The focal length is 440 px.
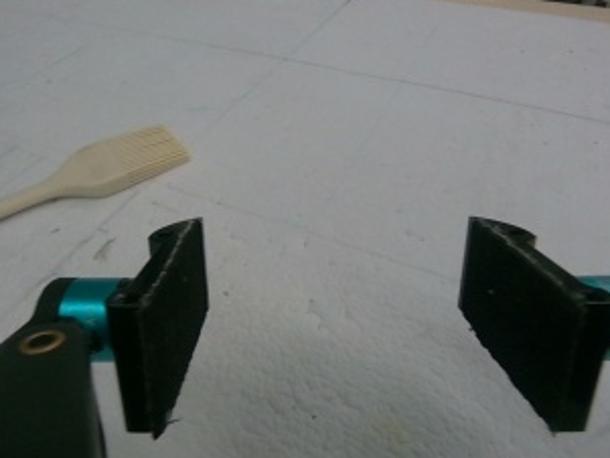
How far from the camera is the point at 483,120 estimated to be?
0.723 ft

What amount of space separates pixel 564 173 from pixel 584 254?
1.87 inches

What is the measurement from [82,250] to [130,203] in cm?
2.8

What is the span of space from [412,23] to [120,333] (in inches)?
12.04

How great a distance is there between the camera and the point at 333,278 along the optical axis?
0.15 metres

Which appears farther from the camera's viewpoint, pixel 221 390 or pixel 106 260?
pixel 106 260

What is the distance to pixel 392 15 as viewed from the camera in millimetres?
316

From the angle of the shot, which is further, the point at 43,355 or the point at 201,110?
the point at 201,110

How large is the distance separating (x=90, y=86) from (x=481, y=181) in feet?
0.72

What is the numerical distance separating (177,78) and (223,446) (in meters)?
0.21

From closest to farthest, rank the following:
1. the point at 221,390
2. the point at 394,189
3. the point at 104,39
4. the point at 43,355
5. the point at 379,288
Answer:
the point at 43,355, the point at 221,390, the point at 379,288, the point at 394,189, the point at 104,39

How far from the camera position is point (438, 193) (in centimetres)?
18.3

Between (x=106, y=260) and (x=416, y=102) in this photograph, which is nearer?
(x=106, y=260)

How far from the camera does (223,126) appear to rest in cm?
22.0

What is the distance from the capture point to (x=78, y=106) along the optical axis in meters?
0.24

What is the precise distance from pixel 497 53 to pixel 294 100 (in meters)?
0.13

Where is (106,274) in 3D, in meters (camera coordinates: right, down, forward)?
(-0.071, 0.016, 0.155)

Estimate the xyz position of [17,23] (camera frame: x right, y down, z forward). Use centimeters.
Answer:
(-21.6, -15.4, 32.1)

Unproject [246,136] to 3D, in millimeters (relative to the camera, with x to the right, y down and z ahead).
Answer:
(-29, -45, 213)

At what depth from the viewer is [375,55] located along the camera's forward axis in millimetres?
272

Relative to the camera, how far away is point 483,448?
114 mm

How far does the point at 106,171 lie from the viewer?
7.35 inches

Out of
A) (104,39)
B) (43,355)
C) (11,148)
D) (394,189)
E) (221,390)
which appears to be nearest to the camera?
(43,355)
